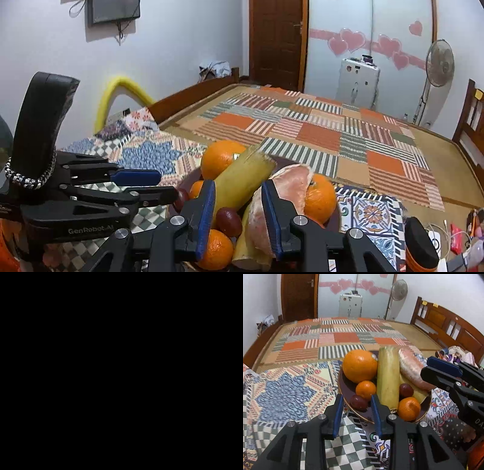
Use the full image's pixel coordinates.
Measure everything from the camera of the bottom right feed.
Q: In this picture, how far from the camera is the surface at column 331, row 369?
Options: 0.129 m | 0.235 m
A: 0.235 m
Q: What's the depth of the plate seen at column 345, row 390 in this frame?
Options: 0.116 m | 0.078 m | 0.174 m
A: 0.174 m
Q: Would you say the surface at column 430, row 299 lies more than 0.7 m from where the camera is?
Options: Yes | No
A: Yes
